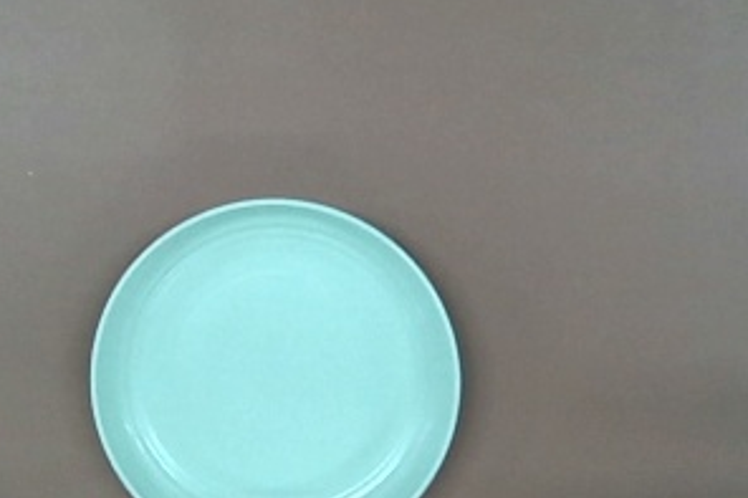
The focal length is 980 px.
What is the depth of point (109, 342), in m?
0.531
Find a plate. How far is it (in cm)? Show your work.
Location: (276, 352)
Endpoints: (92, 381), (458, 381)
Span in the image = 458 - 92 = 366 px
Physical span ≈ 19.8 cm
Depth = focal length × physical span / span in the image = 980 × 19.8 / 366 = 53.0 cm
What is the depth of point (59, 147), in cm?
54.2
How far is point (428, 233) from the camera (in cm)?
53.7
